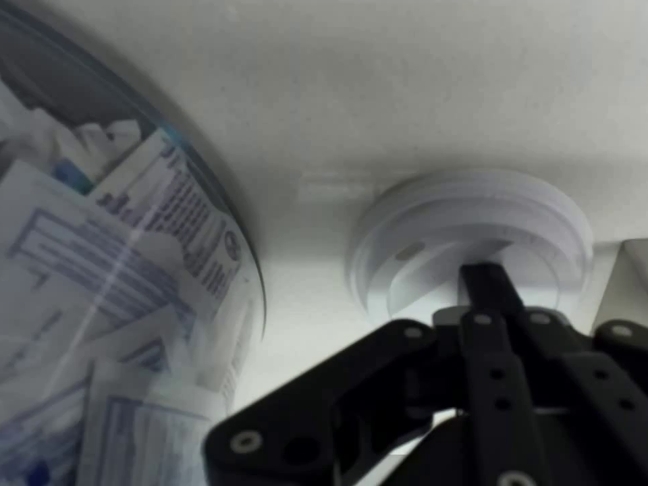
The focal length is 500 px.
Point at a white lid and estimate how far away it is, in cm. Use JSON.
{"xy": [457, 218], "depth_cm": 15.9}
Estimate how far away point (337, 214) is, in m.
0.171
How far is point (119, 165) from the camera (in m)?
0.120
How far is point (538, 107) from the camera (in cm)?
14.4
